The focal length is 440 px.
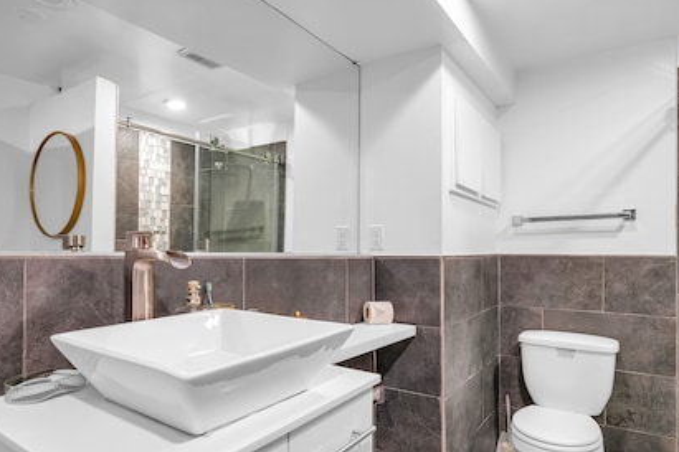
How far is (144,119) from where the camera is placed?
1.31 metres

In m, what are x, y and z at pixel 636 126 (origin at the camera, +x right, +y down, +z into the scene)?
(1.54, -0.51, 2.36)

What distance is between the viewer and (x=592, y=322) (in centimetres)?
232

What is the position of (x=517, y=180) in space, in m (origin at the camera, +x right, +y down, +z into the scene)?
(1.05, -0.26, 2.64)

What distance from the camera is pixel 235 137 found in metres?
1.63

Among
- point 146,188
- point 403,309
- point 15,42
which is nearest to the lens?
point 15,42

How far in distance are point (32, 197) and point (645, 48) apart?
2793 mm

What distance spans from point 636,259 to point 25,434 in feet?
8.51

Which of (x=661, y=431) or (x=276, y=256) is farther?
(x=661, y=431)

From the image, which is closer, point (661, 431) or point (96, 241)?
point (96, 241)

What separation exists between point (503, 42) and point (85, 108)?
204 centimetres

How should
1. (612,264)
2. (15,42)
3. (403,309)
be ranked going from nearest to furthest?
(15,42) → (403,309) → (612,264)

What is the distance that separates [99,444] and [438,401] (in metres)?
1.43

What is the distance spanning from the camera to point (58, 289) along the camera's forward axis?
1.02 m

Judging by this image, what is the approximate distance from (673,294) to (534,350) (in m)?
0.72

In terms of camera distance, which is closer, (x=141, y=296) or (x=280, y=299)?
(x=141, y=296)

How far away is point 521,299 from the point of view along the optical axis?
8.25 feet

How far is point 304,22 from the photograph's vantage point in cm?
187

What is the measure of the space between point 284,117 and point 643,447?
2.41m

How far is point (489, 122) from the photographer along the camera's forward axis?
8.38ft

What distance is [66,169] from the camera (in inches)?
44.1

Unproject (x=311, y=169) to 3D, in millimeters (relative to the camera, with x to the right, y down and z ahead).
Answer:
(-128, -245, 1990)

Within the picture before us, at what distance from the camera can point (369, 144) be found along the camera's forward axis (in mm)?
2162
